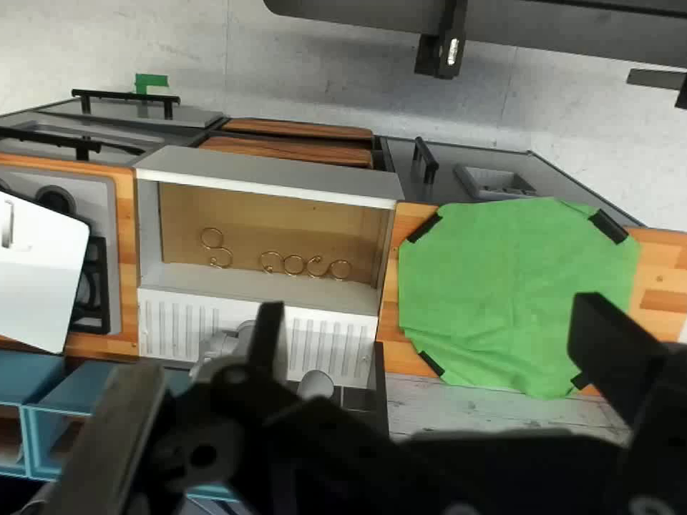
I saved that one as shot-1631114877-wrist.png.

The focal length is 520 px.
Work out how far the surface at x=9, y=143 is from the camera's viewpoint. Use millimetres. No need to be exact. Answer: 713 mm
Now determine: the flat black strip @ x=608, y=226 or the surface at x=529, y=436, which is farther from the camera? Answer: The flat black strip @ x=608, y=226
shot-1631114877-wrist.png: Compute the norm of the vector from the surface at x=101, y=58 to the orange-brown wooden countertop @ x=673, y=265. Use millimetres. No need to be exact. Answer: 1174 mm
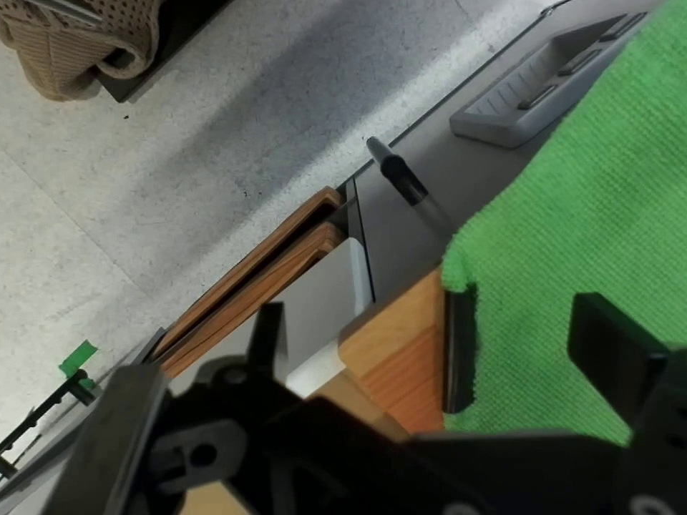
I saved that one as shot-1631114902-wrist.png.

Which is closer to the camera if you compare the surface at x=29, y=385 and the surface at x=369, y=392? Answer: The surface at x=369, y=392
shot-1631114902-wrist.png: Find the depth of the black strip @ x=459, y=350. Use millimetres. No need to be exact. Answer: 196 mm
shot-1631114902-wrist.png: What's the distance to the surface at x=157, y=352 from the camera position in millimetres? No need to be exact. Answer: 691 mm
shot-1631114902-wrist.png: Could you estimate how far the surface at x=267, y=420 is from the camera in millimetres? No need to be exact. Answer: 93 mm
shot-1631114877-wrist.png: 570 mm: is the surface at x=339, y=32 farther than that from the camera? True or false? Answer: True
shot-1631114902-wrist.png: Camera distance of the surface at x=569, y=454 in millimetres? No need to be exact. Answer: 90 mm
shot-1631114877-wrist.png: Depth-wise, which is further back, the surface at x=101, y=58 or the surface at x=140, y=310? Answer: The surface at x=101, y=58
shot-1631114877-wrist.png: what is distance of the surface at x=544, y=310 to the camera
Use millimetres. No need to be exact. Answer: 688 mm
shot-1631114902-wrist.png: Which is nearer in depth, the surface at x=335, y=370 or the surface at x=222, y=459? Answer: The surface at x=222, y=459
